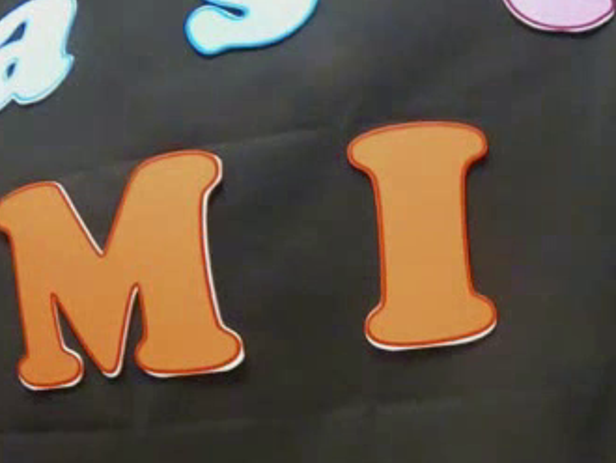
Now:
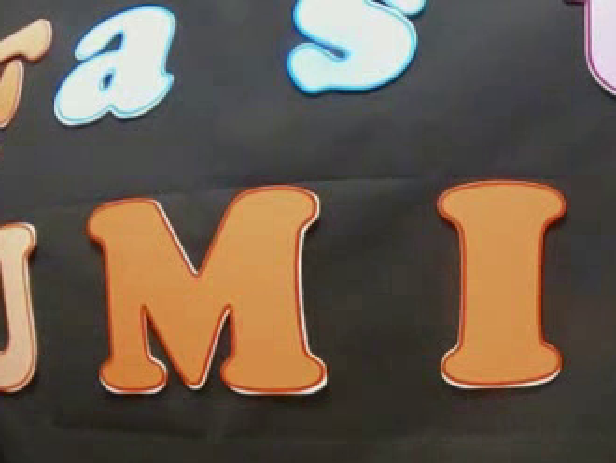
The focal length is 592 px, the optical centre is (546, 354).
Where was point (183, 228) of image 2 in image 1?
[86, 207]
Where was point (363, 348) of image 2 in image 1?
[281, 316]
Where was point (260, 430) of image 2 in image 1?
[185, 416]
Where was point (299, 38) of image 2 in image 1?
[198, 2]
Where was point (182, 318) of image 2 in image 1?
[91, 302]
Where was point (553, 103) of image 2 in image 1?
[468, 40]
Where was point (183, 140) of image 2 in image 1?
[85, 119]
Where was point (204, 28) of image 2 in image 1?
[105, 6]
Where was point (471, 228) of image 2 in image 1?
[385, 176]
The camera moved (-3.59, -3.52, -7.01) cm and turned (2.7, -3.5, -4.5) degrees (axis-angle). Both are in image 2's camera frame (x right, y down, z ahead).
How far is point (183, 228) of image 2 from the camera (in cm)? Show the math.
Same point in image 1: (86, 207)
Lens distortion: too large to triangulate
Estimated depth ≈ 68.6 cm
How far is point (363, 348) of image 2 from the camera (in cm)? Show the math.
Same point in image 1: (281, 316)
Lens distortion: too large to triangulate
Estimated depth ≈ 75.4 cm
